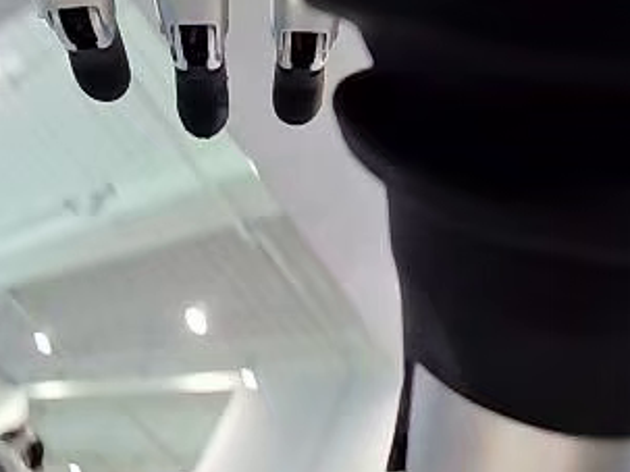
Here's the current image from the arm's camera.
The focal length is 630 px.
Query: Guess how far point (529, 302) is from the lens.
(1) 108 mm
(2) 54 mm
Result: 2
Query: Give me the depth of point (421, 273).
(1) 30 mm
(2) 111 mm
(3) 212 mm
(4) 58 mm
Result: 4
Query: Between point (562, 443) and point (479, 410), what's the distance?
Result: 8 mm
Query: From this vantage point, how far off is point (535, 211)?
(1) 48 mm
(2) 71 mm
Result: 1
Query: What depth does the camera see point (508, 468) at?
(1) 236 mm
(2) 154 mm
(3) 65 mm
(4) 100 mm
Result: 3
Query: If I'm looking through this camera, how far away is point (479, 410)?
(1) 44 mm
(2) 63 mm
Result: 2
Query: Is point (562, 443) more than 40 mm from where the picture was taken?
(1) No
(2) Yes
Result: 2
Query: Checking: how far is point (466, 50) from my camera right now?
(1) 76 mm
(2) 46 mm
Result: 2
